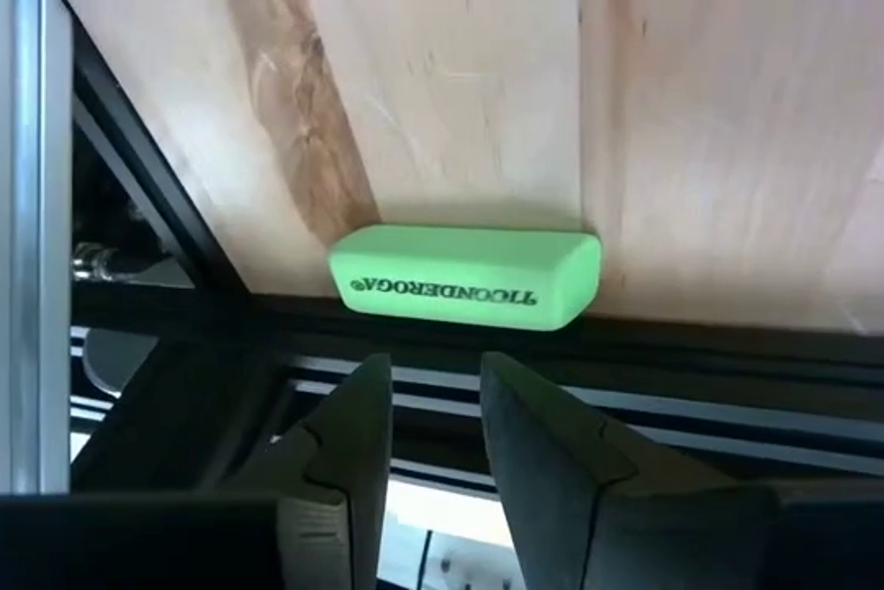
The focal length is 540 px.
Quick check: width of the green eraser located at [465, 274] in cm?
About 2.2 cm.
what length is the green eraser located at [465, 274]
[cm]
I'd put the green eraser located at [465, 274] at 6.1 cm.
I'd like the distance from the camera to the green eraser located at [465, 274]. [cm]
It's about 11.4 cm away.
